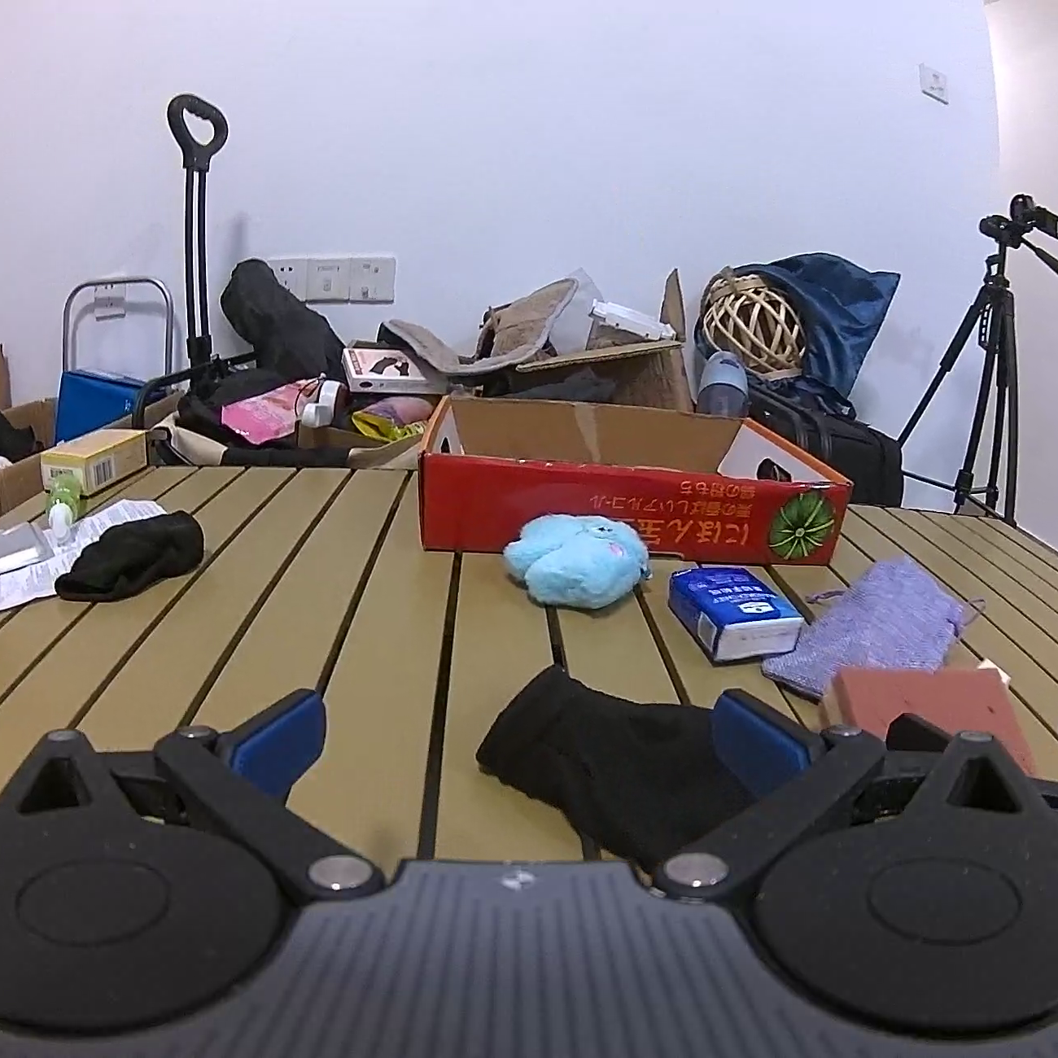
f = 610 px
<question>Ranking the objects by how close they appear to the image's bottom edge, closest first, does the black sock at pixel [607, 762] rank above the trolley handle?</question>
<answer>yes</answer>
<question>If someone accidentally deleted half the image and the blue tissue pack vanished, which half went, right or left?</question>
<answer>right</answer>
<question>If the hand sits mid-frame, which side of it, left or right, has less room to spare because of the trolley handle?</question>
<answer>left</answer>
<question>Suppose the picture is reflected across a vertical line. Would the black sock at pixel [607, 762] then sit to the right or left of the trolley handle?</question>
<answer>left</answer>
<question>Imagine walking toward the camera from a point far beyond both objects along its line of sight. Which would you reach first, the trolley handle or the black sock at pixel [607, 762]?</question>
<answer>the trolley handle</answer>
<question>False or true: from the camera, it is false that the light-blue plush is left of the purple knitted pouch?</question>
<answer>false</answer>
